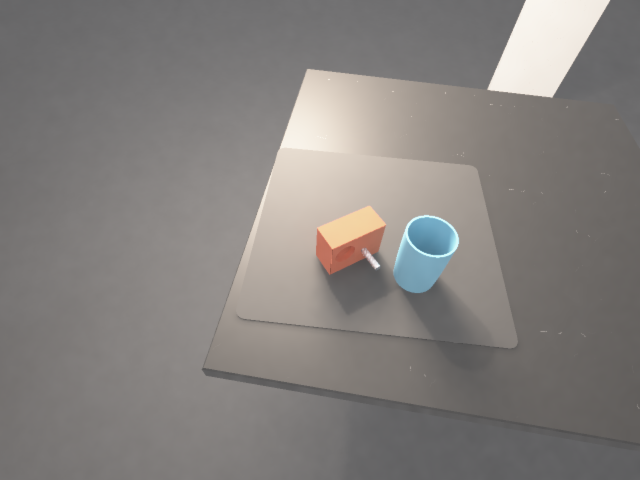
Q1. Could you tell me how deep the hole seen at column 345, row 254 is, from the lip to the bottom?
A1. 0.008 meters

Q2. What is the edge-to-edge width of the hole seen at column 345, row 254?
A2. 0.032 meters

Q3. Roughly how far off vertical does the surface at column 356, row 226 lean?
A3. 90 deg

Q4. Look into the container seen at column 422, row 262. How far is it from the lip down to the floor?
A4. 0.091 meters

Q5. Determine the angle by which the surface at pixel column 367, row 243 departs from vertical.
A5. 1 deg

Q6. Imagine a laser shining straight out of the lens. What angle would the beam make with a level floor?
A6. 53 deg

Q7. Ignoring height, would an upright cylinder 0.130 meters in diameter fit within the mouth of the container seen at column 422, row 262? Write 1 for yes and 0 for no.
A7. 0

